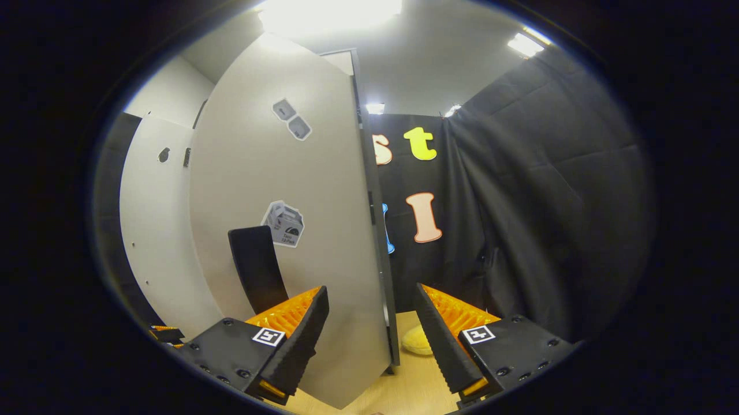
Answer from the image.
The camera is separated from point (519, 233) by 0.64 metres.
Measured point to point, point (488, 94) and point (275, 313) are 1.26 metres apart.
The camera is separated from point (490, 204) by 0.83 metres.
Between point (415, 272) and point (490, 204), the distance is 0.59 metres.
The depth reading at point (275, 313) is 0.09 metres.
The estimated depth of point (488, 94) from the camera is 0.67 metres.
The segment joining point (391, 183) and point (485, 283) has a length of 0.88 metres.
